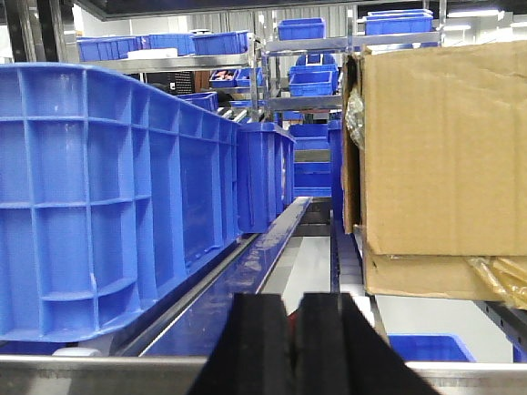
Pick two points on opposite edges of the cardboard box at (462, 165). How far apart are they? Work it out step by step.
Actual size: about 18.8 cm
Edges: (462, 47), (462, 298)
Size in the image = 298 - 47 = 251 px
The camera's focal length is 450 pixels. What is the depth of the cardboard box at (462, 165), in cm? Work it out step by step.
Distance = focal length * actual size / size in the image = 450 * 18.8 / 251 = 33.7 cm
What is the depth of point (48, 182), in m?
0.268
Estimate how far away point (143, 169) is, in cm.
32.5
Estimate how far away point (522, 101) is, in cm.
32.5
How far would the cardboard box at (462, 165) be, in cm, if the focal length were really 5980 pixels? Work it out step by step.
Distance = focal length * actual size / size in the image = 5980 * 18.8 / 251 = 447.9 cm
